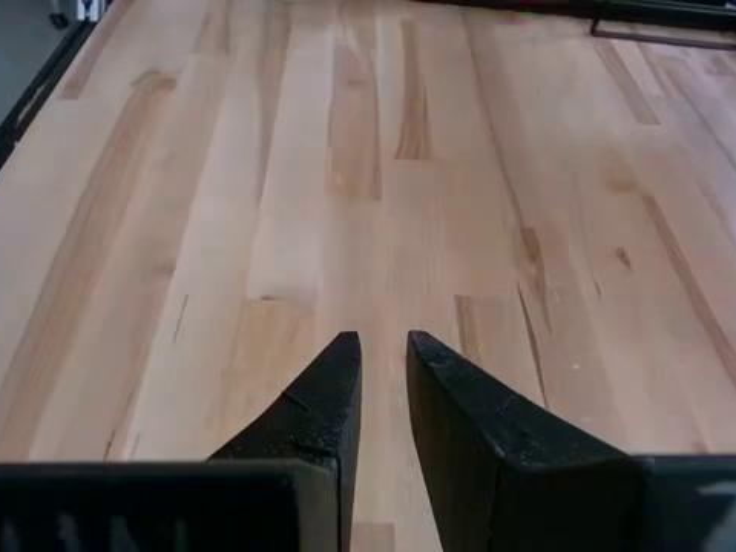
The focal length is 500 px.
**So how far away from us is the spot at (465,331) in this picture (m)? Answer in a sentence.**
The distance between the lens and the spot at (465,331) is 0.304 meters.

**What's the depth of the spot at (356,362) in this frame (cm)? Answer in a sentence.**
The spot at (356,362) sits 8.7 centimeters from the camera.

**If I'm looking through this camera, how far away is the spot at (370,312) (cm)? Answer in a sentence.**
Along the camera's viewing axis, the spot at (370,312) is 30.5 centimeters out.

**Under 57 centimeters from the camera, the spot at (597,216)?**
yes

